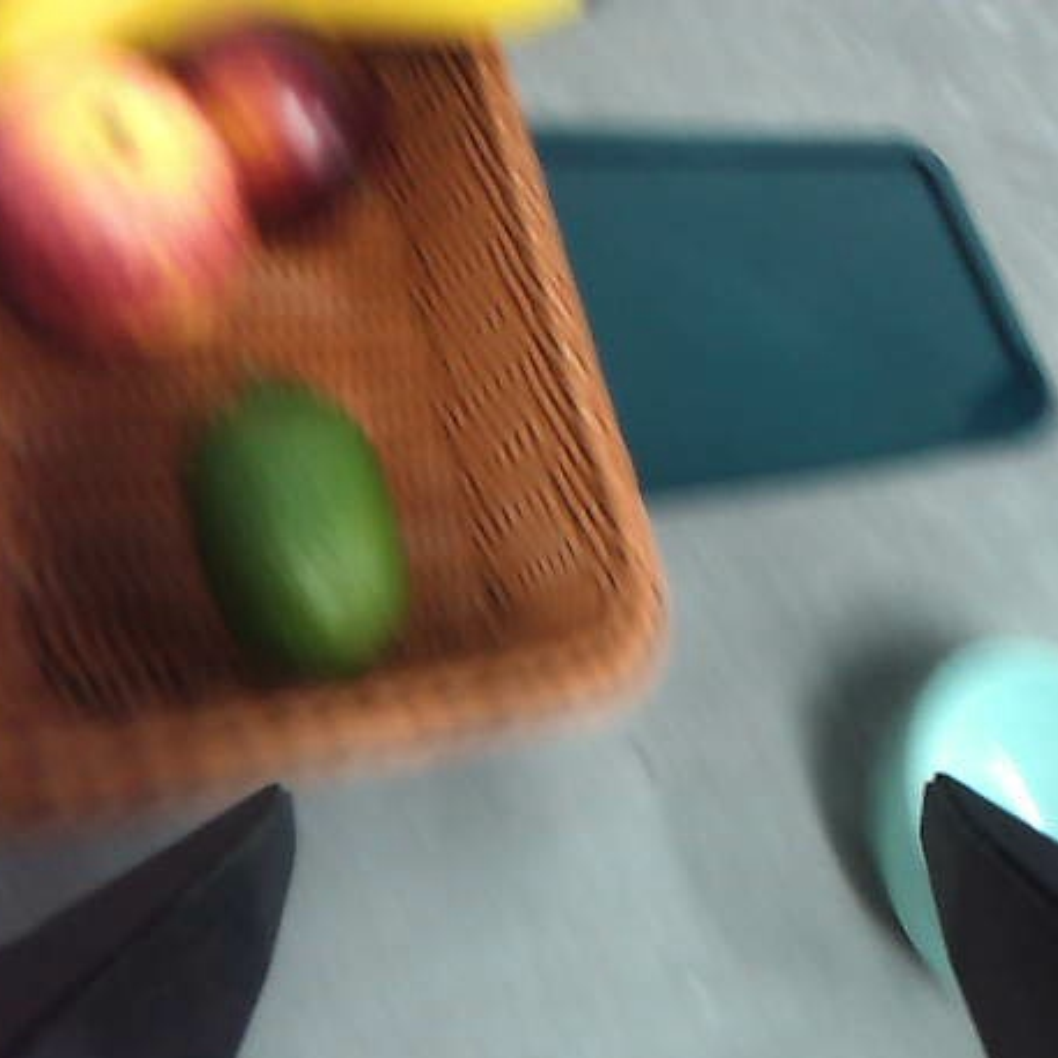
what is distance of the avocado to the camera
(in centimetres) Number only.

27.0

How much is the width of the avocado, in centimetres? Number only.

5.0

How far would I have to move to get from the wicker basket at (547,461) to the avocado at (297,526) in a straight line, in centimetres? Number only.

8.2

